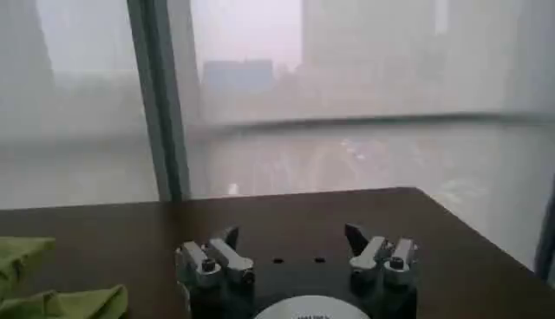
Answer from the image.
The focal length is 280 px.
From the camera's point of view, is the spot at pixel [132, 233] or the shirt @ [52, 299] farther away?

The spot at pixel [132, 233] lies farther out.

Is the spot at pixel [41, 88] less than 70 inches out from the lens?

Yes

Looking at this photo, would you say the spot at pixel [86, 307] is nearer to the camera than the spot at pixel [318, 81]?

Yes

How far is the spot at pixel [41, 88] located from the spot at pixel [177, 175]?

I'd say 16.5 inches.

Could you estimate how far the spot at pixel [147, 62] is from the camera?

Looks like 30.2 inches.

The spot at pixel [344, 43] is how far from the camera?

About 30.7 inches.

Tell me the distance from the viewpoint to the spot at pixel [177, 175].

It's about 33.7 inches away.

